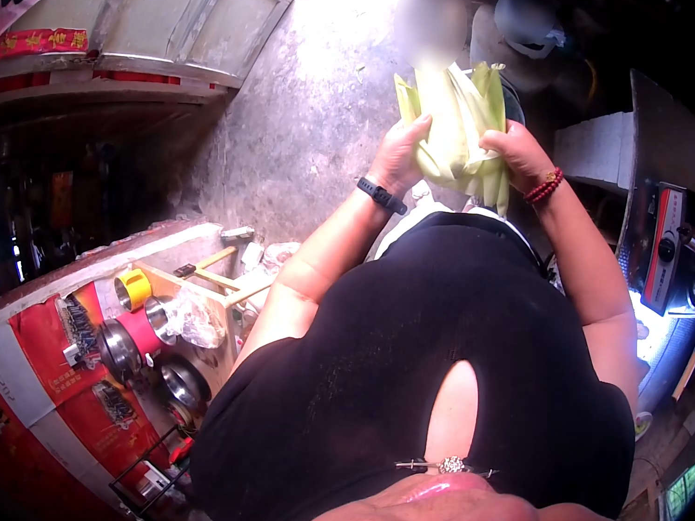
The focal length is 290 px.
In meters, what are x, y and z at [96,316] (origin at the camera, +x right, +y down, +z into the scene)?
(-1.109, 0.259, 0.881)

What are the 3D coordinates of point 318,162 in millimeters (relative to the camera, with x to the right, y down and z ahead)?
(-137, -478, 1323)

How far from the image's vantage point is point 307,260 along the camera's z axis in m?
0.355

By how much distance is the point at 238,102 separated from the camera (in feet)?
4.370

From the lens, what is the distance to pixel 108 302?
0.938m

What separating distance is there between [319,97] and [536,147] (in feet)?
3.943

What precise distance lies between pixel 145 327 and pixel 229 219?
87.7cm

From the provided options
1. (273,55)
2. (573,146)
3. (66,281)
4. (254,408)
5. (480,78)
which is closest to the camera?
(254,408)

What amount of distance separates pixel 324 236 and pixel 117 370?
1.044m

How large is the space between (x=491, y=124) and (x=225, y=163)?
157.4cm

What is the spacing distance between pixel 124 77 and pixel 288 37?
0.845 meters

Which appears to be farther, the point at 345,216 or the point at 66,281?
the point at 66,281

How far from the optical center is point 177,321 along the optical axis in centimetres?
85.1

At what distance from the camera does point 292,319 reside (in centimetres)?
30.4

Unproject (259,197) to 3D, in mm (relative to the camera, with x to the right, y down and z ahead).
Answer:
(-486, -354, 1508)

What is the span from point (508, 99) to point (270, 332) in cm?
94.8

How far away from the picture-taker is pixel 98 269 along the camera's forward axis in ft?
2.998

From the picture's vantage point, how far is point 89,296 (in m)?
0.848

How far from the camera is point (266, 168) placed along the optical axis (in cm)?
143.1

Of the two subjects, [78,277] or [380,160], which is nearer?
[380,160]

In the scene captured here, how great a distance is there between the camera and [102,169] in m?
1.810

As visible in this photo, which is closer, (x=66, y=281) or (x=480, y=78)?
(x=480, y=78)

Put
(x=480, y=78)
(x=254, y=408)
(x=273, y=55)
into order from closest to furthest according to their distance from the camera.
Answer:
(x=254, y=408), (x=480, y=78), (x=273, y=55)
